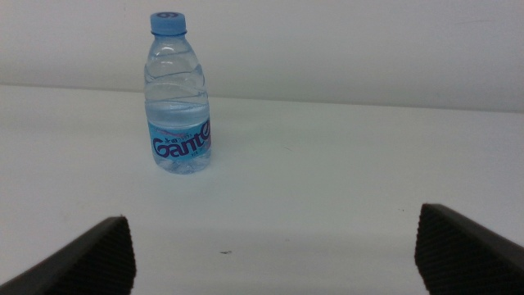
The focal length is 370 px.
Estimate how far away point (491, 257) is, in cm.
8.6
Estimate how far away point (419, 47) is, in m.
0.603
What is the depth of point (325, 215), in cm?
37.0
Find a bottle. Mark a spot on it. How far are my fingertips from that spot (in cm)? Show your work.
Where the fingertips would meet: pixel (278, 249), depth: about 11.9 cm
Bottle: pixel (177, 103), depth: about 36.9 cm
Ahead = object depth - fingertip depth = 36.9 - 11.9 = 25.0 cm
Right of the fingertips: about -8.6 cm
Down from the fingertips: about -7.7 cm
Distance = sqrt(ahead^2 + right^2 + down^2) = sqrt(25.0^2 + (-8.6)^2 + (-7.7)^2) = 27.5 cm
